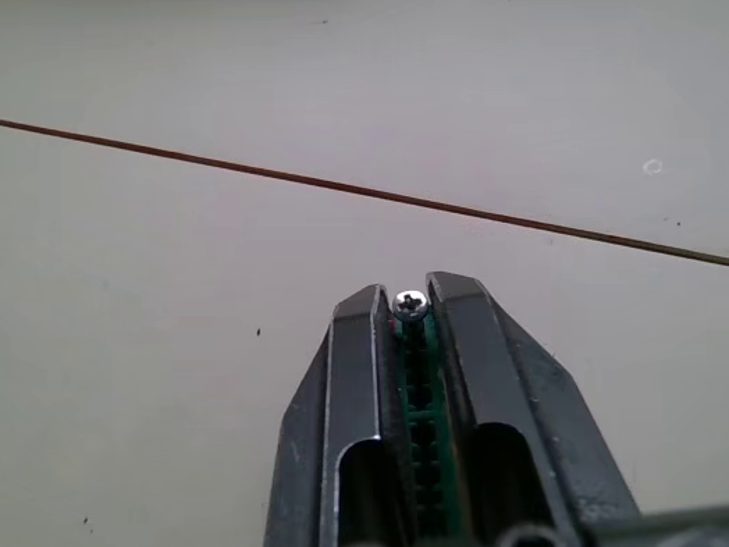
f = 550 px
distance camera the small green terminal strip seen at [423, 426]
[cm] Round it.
around 8 cm
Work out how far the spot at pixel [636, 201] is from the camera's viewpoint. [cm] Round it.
around 14 cm
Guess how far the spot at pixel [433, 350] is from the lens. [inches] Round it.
around 3 in
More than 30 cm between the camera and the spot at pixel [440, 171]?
nope
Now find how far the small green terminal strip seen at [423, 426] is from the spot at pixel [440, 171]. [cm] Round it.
around 9 cm
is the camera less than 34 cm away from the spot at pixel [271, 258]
yep
